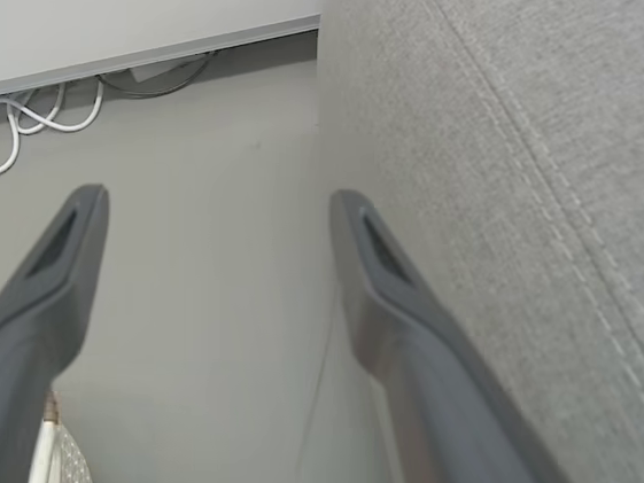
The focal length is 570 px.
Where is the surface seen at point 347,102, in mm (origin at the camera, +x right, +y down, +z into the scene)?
(13, -74, 298)

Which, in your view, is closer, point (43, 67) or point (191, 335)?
point (191, 335)

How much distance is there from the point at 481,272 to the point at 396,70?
10.5 centimetres

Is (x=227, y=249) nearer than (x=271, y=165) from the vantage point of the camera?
Yes

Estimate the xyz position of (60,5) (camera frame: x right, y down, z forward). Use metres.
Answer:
(-0.301, -0.273, 0.584)

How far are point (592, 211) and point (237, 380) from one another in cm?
38.8

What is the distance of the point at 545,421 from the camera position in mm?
157

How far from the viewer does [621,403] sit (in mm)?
143

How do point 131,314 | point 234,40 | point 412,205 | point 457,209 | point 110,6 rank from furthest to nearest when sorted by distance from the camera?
point 234,40, point 110,6, point 131,314, point 412,205, point 457,209

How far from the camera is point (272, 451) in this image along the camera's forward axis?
0.463 meters

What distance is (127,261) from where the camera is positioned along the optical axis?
57.1 centimetres

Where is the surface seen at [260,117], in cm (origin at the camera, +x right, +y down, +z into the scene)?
(-7.8, -15.5, 69.0)

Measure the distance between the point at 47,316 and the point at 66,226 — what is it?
0.019m

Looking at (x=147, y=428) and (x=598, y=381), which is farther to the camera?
(x=147, y=428)

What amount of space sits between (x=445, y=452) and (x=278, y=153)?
60.3 centimetres

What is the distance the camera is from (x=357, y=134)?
285mm

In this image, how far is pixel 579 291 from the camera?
15.7 cm

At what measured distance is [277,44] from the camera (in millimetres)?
779

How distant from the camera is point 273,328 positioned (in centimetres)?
52.3

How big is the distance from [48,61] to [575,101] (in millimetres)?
647

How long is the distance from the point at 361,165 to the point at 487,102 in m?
0.094

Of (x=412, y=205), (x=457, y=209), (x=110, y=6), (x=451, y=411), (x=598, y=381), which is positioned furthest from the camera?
(x=110, y=6)

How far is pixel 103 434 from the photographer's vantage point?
0.470 m
